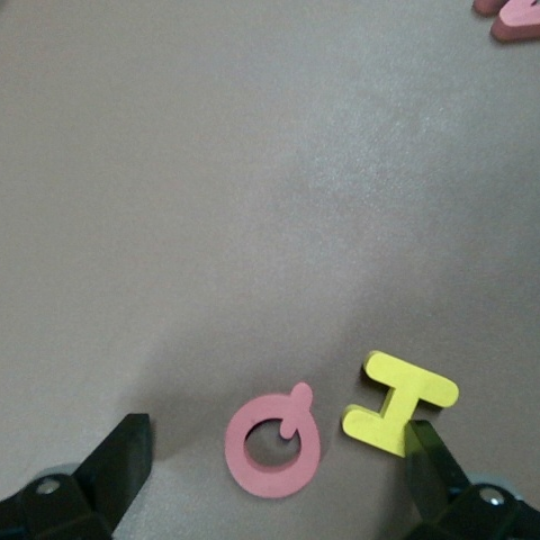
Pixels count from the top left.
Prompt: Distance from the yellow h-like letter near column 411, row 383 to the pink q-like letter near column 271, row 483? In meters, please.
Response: 0.057

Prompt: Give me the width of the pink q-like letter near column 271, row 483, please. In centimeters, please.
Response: 3.1

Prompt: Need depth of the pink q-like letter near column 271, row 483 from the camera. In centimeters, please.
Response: 14.2

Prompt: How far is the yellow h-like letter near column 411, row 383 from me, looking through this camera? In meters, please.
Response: 0.146

